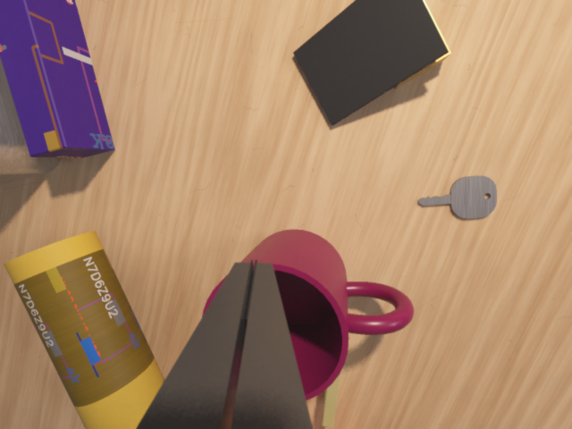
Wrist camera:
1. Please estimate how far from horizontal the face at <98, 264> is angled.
about 89 degrees
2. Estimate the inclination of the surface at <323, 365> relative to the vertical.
about 0 degrees
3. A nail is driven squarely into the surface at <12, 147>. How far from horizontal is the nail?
about 0 degrees
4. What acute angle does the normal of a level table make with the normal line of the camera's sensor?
about 13 degrees
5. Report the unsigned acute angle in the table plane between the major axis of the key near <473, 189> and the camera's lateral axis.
about 6 degrees
